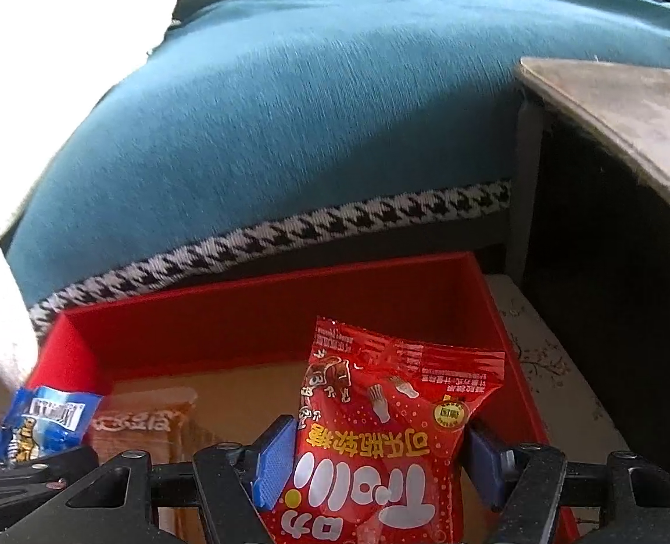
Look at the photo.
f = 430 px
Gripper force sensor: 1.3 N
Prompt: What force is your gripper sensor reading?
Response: 1.3 N

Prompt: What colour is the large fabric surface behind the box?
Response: Teal blue

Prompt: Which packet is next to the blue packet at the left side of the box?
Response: The brownish packet

Prompt: Is the red gummy bag at (383,445) less than 60 mm from the camera? Yes or no?
Response: No

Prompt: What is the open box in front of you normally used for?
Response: It is used for holding or storing things.

